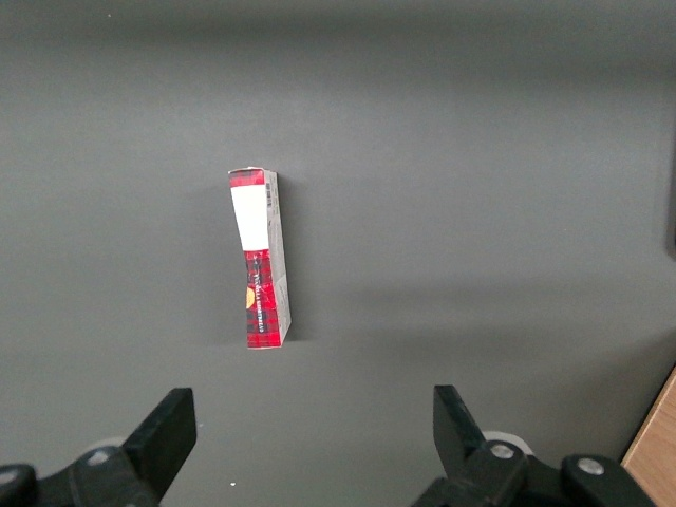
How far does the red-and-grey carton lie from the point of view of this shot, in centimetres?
47.3 centimeters
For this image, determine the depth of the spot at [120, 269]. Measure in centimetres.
53.9 centimeters
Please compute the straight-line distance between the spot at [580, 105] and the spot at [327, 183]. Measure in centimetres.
32.6 centimeters
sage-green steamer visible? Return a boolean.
False
